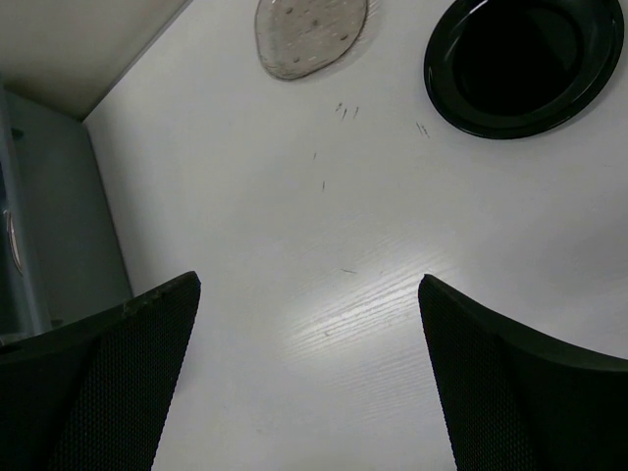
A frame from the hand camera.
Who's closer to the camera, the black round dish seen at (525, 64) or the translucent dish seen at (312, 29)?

the black round dish

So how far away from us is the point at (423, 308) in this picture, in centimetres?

about 14.2 cm

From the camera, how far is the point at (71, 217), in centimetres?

about 52.9 cm

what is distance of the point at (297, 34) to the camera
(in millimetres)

about 453 mm

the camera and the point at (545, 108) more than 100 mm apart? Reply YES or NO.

YES

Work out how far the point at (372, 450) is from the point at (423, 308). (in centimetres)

about 30.0 cm

